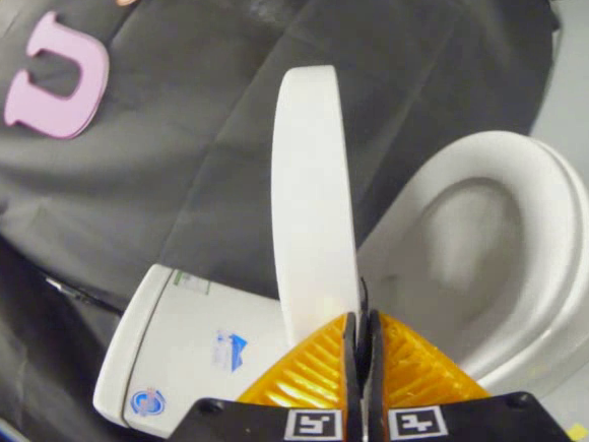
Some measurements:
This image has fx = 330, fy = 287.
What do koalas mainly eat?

Eucalyptus leaves

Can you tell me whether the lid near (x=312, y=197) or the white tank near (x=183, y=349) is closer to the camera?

The lid

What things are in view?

A white toilet, a letter, dark fabric and a gripper

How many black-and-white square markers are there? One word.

Two

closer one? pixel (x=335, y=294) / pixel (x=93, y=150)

Pixel (x=335, y=294)

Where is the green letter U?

The letter U is pink, not green, and it's at the upper left on the dark fabric.

